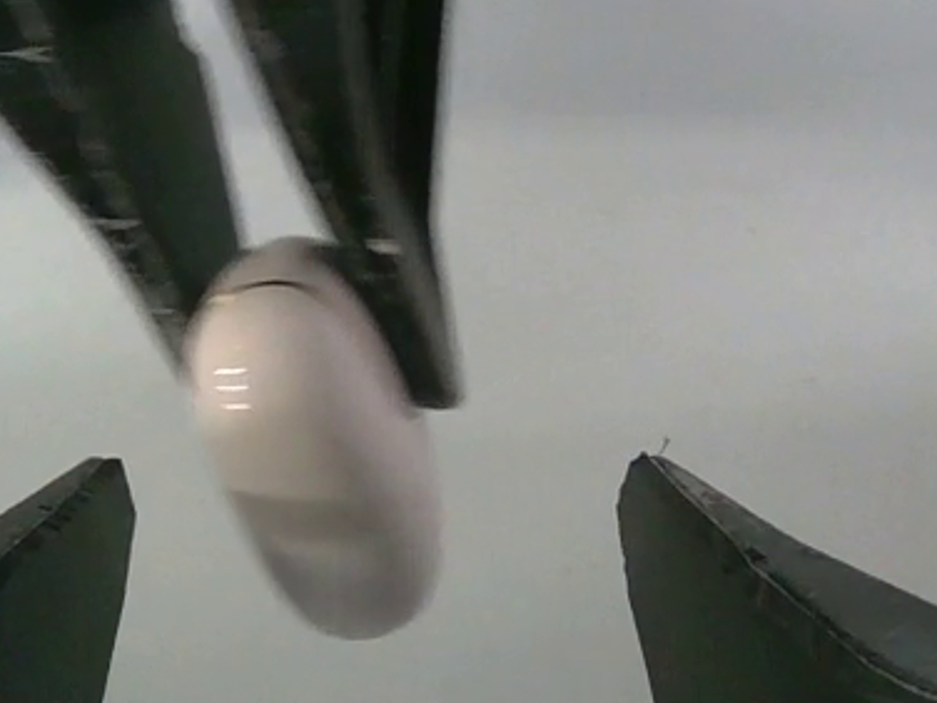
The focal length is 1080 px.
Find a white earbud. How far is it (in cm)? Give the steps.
Pixel: (307, 420)
Opposite edges: (232, 270), (407, 620)
Apparent size = sqrt((407 - 232)^2 + (620 - 270)^2) = 391 px
Physical size ≈ 5.2 cm
Distance = focal length * physical size / apparent size = 1080 * 5.2 / 391 = 14.4 cm
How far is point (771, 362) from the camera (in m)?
0.477
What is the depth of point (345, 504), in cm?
13.7
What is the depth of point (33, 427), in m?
0.462
